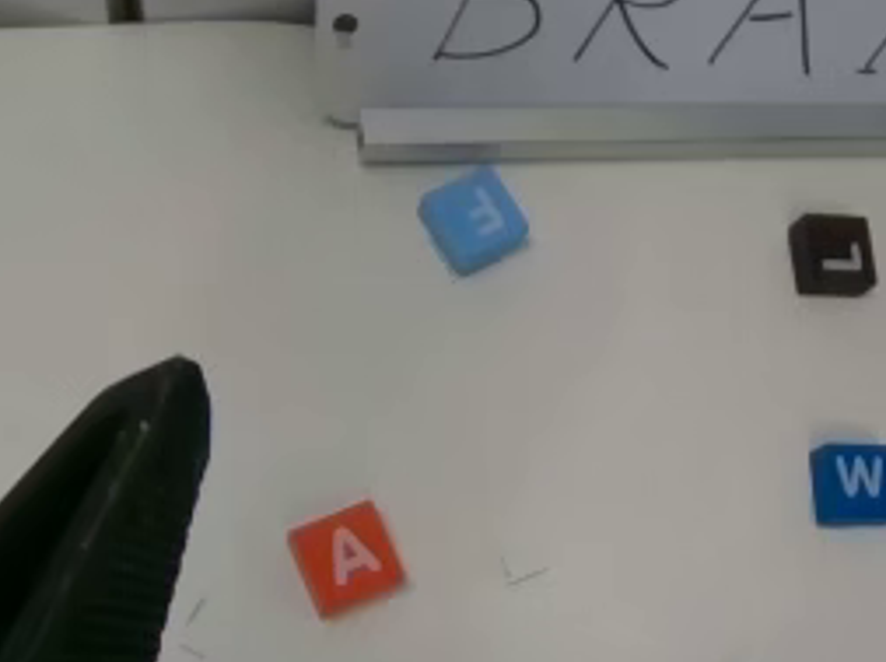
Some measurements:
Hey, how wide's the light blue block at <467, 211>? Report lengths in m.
Around 0.033 metres.
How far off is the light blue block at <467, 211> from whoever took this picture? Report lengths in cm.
Around 41.6 centimetres.
